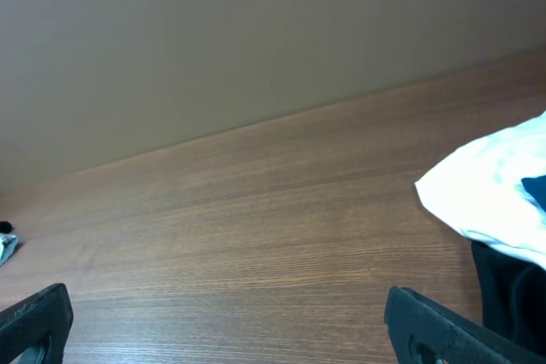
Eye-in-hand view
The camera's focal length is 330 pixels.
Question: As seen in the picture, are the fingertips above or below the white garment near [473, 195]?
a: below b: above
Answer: a

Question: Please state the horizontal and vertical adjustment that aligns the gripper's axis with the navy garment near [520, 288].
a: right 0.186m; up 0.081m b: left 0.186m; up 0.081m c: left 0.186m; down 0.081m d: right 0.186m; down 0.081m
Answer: d

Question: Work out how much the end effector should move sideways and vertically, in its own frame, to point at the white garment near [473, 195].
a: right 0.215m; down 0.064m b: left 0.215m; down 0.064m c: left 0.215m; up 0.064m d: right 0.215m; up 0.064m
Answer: a

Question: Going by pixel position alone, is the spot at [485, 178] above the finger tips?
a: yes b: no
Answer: a

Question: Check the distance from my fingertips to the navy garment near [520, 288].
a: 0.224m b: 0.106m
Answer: a

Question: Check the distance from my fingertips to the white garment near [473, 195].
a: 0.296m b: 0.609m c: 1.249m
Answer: a

